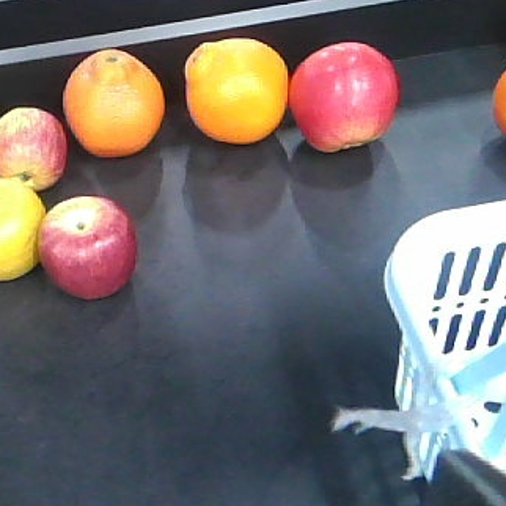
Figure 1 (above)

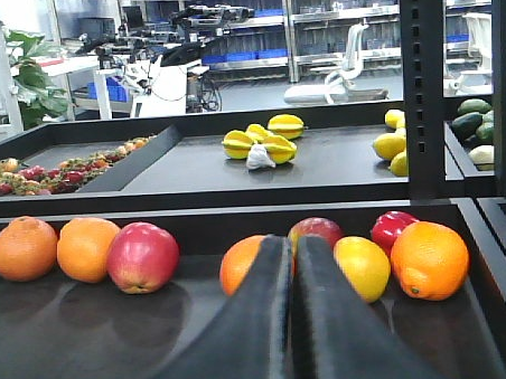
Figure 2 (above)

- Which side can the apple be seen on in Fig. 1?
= right
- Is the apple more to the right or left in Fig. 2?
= left
